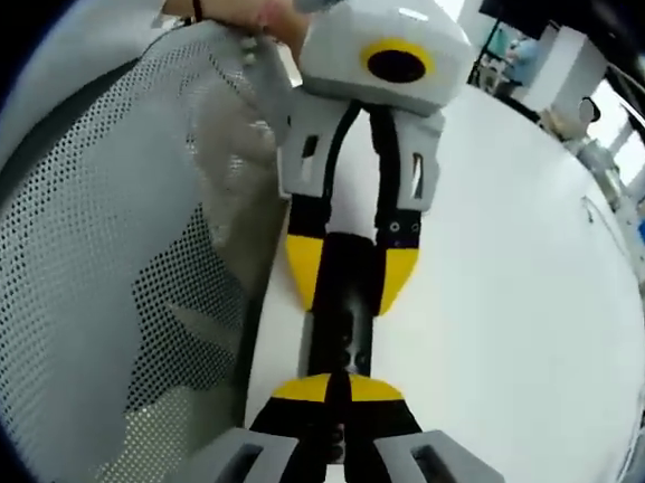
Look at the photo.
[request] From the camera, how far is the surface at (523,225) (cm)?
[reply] 22.0 cm
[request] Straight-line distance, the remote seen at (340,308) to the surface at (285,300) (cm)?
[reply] 4.2 cm
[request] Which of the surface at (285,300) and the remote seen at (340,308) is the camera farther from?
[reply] the surface at (285,300)
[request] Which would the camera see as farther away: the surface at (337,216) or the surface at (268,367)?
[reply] the surface at (337,216)
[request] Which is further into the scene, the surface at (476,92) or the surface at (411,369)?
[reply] the surface at (476,92)
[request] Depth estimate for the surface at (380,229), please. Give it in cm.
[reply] 13.6 cm
